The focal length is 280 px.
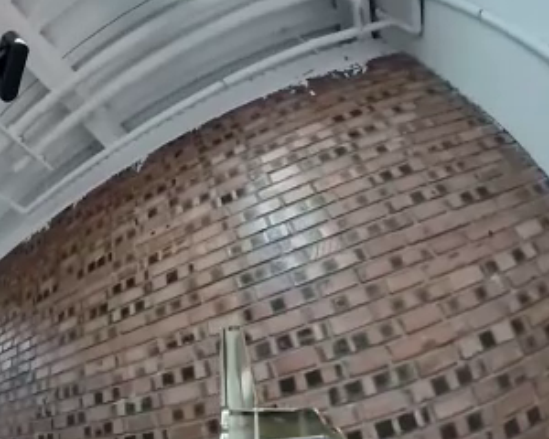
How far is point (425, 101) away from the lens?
118.9cm

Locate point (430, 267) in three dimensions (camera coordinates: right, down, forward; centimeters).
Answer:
(45.9, 11.8, 77.7)

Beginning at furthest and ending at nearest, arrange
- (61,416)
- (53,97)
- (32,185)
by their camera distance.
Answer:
1. (32,185)
2. (53,97)
3. (61,416)

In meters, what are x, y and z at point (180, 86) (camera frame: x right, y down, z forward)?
(-0.550, -0.855, 1.694)

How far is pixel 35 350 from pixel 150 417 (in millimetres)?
785

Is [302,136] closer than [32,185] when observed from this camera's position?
Yes

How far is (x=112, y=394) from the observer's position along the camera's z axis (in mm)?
722

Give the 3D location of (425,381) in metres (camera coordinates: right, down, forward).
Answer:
(0.409, 0.383, 0.604)

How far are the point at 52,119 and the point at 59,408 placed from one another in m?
1.601

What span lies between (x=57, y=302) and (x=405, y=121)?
5.666ft

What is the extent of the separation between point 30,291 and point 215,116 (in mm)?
1387

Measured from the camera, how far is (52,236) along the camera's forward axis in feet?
4.345

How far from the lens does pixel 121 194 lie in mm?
1313

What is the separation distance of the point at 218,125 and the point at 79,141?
101.6 cm

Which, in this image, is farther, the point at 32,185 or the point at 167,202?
the point at 32,185

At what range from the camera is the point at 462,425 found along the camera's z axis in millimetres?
520

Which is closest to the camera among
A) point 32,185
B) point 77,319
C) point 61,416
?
point 61,416

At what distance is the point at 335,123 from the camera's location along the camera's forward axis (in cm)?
120.5

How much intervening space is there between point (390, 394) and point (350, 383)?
0.357 feet

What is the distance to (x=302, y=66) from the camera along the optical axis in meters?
1.541

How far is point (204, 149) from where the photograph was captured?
132.4 centimetres

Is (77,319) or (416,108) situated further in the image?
(416,108)

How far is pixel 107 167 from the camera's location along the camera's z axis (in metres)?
1.498
